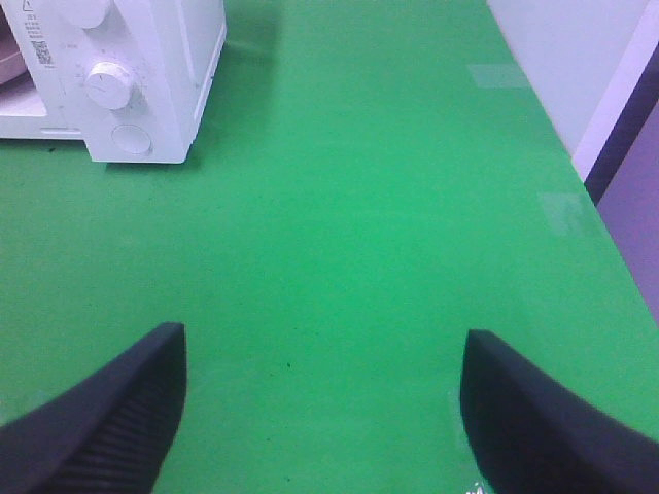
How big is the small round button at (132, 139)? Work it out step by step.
Actual size: about 3.4 cm
Edge pixels: (113, 139), (150, 139)
Size in the image = 150 - 113 = 37 px
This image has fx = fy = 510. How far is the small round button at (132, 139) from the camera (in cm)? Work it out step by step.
Depth = focal length * actual size / size in the image = 510 * 3.4 / 37 = 46.9 cm
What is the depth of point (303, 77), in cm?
65.0
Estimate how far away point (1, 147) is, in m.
0.549
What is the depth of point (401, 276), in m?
0.456
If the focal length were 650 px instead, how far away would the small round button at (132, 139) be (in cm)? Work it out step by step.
Depth = focal length * actual size / size in the image = 650 * 3.4 / 37 = 59.7 cm
